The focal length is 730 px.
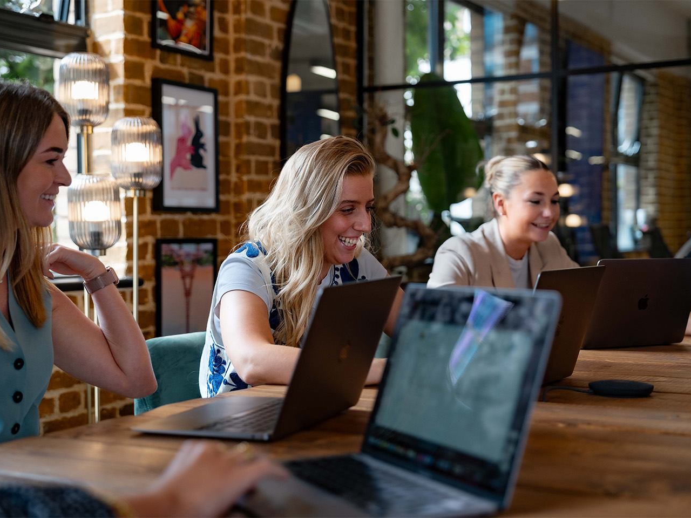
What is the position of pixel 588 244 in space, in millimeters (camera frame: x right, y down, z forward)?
(1623, -96, 4865)

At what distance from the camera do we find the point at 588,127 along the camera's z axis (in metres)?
4.88

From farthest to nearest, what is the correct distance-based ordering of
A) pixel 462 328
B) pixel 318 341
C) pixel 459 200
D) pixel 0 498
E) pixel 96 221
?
pixel 459 200 → pixel 96 221 → pixel 318 341 → pixel 462 328 → pixel 0 498

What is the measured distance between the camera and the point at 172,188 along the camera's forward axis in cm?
391

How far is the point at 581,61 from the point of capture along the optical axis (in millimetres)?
4900

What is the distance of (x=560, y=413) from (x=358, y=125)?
4.29 metres

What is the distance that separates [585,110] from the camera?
4888 millimetres

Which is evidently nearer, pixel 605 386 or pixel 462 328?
pixel 462 328

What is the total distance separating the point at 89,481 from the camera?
3.07ft

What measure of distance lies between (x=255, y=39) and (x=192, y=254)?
1.40 metres

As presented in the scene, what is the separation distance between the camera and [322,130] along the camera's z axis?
4940 millimetres

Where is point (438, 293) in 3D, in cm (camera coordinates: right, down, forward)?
(12, 5, 98)

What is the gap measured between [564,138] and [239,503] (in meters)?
4.58

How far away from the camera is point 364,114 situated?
5.43m

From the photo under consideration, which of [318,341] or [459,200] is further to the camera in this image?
[459,200]

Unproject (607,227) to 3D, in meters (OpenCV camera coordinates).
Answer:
(1.74, -0.21, 4.85)

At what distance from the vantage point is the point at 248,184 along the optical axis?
434 centimetres

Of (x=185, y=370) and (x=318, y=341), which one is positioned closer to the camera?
(x=318, y=341)

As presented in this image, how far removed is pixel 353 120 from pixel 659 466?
453 cm

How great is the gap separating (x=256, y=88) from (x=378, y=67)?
1.39 meters

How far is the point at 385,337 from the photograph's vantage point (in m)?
2.43

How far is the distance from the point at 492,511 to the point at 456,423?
120mm

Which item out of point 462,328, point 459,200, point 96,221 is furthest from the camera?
point 459,200
